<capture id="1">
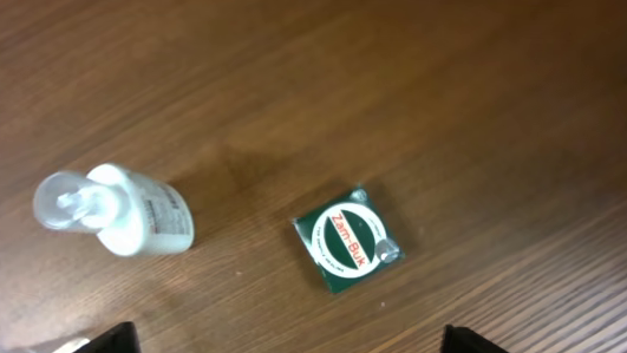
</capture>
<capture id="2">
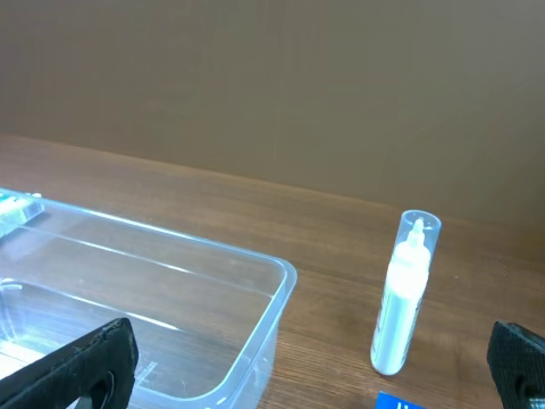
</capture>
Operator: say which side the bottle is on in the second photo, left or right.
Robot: right
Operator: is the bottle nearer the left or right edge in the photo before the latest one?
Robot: left
